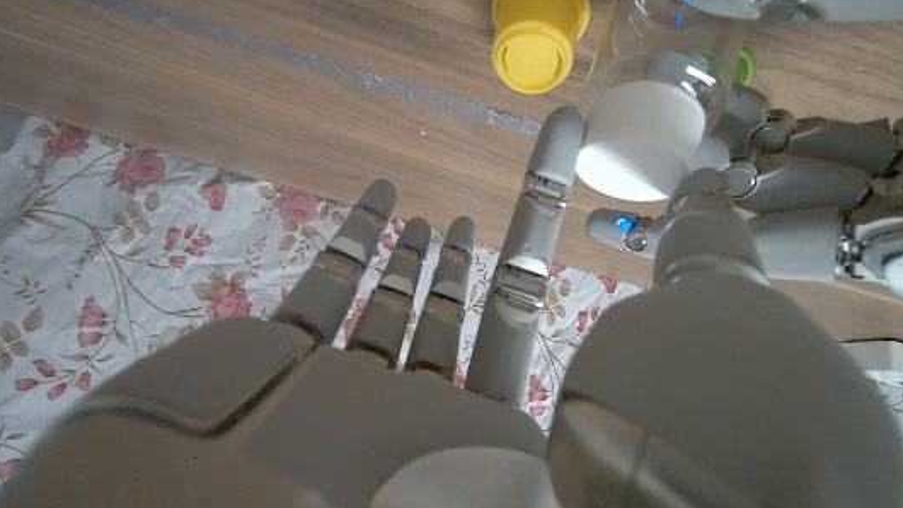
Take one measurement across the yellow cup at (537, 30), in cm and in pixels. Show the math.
Physical span ≈ 4.7 cm
Endpoints: (494, 30), (583, 30)
Apparent span = 583 − 494 = 89 px
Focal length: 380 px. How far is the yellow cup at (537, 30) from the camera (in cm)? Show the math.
Depth = focal length × physical span / apparent span = 380 × 4.7 / 89 = 20.1 cm
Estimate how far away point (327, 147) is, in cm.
39.8
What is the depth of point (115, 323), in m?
0.464
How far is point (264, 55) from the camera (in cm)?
29.2
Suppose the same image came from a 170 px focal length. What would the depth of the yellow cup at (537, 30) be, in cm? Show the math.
Depth = focal length × physical span / apparent span = 170 × 4.7 / 89 = 9.0 cm
